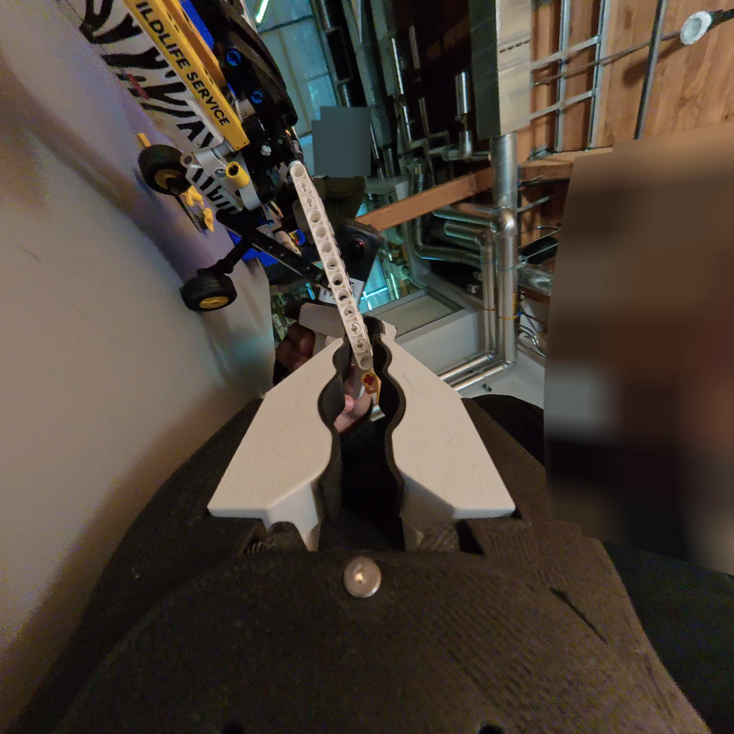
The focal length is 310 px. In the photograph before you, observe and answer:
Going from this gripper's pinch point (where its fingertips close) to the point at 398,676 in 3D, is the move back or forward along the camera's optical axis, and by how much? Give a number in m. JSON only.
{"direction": "back", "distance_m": 0.112}

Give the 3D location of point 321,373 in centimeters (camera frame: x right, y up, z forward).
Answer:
(-1.5, -0.2, 10.5)

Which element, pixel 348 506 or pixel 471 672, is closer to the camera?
pixel 471 672

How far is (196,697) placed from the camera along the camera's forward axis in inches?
1.52

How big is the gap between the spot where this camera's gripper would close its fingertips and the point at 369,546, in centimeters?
19.9

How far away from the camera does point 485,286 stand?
10.310 feet

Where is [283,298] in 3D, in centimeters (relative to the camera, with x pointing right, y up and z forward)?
(-62.3, 50.6, 228.5)

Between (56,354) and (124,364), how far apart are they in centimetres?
2.7

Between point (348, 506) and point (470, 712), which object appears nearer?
point (470, 712)

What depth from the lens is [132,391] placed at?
113 millimetres

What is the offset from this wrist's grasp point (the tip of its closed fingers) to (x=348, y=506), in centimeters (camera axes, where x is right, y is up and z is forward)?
(-1.8, -14.8, 14.1)

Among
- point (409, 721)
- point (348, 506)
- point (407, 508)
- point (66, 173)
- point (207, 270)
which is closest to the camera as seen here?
point (409, 721)

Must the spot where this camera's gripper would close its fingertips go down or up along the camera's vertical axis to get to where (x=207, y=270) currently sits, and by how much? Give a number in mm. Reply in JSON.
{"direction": "up", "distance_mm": 47}

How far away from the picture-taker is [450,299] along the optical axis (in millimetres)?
3929

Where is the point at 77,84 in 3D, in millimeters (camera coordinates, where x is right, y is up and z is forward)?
(-166, 162, 176)

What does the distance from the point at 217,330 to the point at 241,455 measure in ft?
0.60

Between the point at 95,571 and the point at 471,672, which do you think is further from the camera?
the point at 95,571

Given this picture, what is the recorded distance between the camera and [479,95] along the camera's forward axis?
2393 mm

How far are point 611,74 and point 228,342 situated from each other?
351.9cm

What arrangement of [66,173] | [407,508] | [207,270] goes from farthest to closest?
[207,270] > [66,173] > [407,508]

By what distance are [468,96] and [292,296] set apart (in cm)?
222.1

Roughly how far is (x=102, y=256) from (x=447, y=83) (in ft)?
15.14

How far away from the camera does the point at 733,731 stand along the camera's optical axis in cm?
18.0

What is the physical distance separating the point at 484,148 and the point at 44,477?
3800 millimetres

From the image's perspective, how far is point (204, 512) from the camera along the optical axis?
0.208ft

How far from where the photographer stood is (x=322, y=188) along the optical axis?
145.3cm

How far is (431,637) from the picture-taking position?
4.4cm
